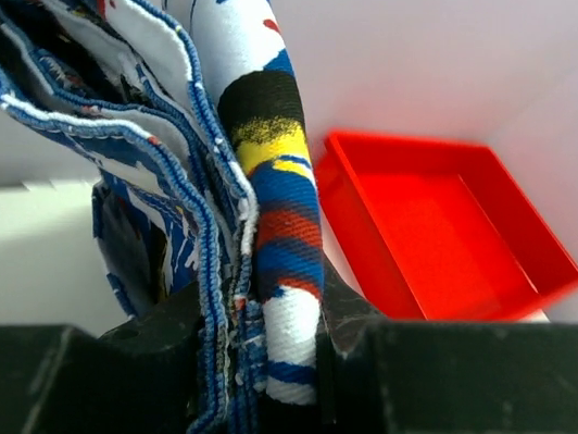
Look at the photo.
Let me know the depth of point (272, 362).
[1] 7.6 cm
[2] 15.4 cm
[3] 1.9 cm
[4] 3.8 cm
Answer:
1
I need to know which of point (415, 52) and point (187, 203) is farther from the camera.
[1] point (415, 52)
[2] point (187, 203)
Answer:
1
Check whether the distance from the camera to point (71, 170) exceeds 90 cm.
[1] Yes
[2] No
Answer:
2
Which of these two is further from the camera: point (45, 210), point (367, 307)?
[1] point (45, 210)
[2] point (367, 307)
Answer:
1
How far is point (415, 52) away from point (45, 210)?
[1] 137.0 cm
[2] 73.7 cm
[3] 254.6 cm
[4] 39.6 cm
Answer:
4
